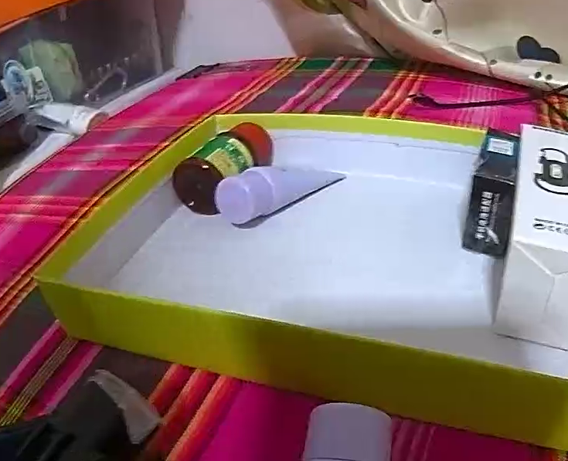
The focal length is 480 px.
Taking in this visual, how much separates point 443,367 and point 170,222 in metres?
0.171

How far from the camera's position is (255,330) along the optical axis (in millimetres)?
133

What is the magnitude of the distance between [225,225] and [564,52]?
37.2cm

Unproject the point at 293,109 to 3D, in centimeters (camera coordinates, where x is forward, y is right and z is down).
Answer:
(37.8, 0.6, -9.9)

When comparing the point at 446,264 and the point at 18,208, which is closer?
the point at 446,264

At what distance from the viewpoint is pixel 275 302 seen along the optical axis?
0.594ft

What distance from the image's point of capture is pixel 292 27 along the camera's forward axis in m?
0.502

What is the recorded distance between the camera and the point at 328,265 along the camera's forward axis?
195 millimetres

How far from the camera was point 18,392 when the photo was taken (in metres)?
0.168

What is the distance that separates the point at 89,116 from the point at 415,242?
36.7 cm

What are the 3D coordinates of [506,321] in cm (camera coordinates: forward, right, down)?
(14.5, 7.4, 2.8)

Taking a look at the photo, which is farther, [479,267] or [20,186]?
[20,186]

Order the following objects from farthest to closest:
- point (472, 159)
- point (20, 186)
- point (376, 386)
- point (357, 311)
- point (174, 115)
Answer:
point (174, 115) → point (20, 186) → point (472, 159) → point (357, 311) → point (376, 386)

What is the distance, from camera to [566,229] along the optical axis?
0.421 ft

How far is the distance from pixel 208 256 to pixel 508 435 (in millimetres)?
147

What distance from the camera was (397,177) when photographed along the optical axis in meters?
0.247

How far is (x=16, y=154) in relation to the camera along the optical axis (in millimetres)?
440

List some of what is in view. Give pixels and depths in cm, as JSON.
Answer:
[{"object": "lilac-capped tube", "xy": [266, 192], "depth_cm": 21.8}, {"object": "green label", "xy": [219, 165], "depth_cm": 23.0}]
